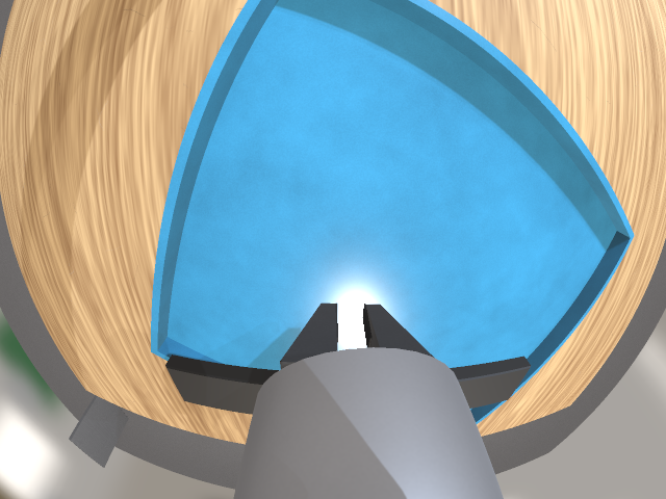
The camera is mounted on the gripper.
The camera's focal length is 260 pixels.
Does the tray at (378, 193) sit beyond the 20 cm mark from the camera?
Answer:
No.
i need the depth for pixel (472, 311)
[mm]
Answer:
152 mm or so.
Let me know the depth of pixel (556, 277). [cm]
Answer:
About 14.3 cm.
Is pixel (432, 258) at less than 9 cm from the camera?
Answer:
No.
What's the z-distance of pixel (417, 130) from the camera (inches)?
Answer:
That's 4.3 in.
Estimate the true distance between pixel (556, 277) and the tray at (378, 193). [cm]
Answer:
The distance is about 15.0 cm.
